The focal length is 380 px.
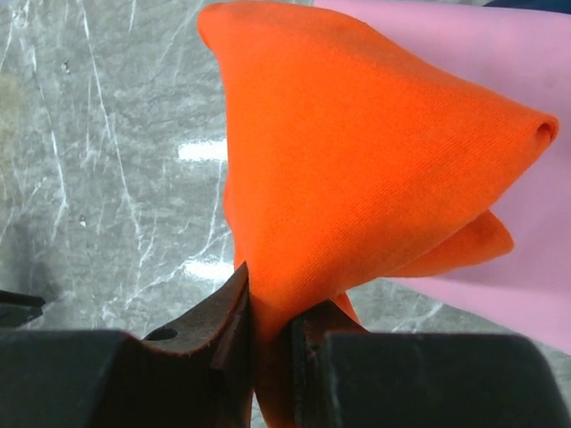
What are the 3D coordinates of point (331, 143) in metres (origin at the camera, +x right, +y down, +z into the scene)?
(0.014, -0.021, 0.114)

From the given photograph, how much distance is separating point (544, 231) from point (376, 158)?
0.197 m

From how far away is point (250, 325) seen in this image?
4.13 inches

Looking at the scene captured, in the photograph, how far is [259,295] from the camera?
11.1 centimetres

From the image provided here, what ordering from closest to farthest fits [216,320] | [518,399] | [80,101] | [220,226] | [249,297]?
[518,399] → [216,320] → [249,297] → [220,226] → [80,101]

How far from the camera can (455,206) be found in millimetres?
105

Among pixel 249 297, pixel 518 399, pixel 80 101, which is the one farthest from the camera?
pixel 80 101

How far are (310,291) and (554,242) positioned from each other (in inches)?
8.58

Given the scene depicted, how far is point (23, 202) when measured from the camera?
0.543 meters

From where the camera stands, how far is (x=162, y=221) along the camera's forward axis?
0.455 m

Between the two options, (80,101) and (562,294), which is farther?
(80,101)

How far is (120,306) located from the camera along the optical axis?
505mm

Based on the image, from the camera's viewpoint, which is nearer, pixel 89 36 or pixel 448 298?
pixel 448 298

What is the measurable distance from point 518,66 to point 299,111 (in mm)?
189

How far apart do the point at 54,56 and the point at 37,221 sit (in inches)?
8.96

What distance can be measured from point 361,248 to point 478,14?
0.716 feet

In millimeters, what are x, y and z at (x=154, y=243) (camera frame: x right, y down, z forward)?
(-162, 36, 465)

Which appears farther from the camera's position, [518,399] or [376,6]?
[376,6]

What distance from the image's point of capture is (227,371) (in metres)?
0.071

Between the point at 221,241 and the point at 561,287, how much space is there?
12.39 inches

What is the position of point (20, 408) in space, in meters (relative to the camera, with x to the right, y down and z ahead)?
(-0.021, 0.016, 0.030)

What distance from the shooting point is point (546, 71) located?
227mm

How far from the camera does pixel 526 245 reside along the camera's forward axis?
246mm
